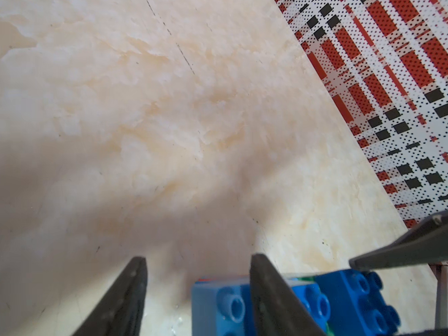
Please say whether the blue toy brick at (362, 318) lies to the right of the robot's hand. True or false?
=> True.
I'd like the distance from the camera to the blue toy brick at (362, 318). Use centimetres.
=> Around 11.5 centimetres.
